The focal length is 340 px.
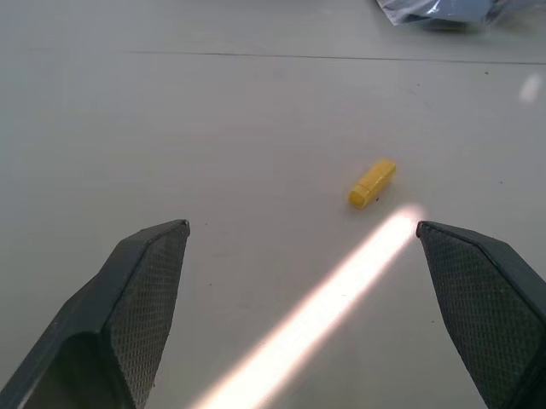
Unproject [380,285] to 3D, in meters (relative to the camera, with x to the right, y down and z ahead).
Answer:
(0.046, 0.034, 0.146)

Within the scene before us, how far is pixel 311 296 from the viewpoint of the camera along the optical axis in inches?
5.57

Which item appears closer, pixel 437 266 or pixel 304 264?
pixel 437 266

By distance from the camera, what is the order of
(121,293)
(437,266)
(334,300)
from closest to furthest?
(121,293), (437,266), (334,300)

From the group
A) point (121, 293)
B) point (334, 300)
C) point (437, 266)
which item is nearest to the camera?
point (121, 293)

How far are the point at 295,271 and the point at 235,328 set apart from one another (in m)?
0.036

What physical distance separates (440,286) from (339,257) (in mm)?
67

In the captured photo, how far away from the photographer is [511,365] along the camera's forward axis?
0.206 feet

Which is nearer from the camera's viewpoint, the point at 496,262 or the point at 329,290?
the point at 496,262

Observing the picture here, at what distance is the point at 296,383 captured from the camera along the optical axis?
11.8 centimetres

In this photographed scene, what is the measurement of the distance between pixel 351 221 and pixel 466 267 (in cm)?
9.4

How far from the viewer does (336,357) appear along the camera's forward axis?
4.87 inches

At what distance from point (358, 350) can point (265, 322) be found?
1.43 inches

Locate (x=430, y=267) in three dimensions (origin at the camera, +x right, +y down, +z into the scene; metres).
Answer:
(0.045, 0.018, 0.097)

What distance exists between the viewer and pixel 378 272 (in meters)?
0.151

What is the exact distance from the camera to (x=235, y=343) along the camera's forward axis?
0.125 m

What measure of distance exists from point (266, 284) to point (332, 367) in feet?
0.135

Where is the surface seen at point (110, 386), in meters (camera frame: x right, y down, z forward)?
(-0.030, 0.033, 0.061)

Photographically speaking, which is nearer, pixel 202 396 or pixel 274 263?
pixel 202 396

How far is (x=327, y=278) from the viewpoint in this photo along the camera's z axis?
148 millimetres

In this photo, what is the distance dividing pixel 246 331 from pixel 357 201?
8.7 centimetres

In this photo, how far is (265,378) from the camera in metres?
0.119

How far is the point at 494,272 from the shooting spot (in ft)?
0.224
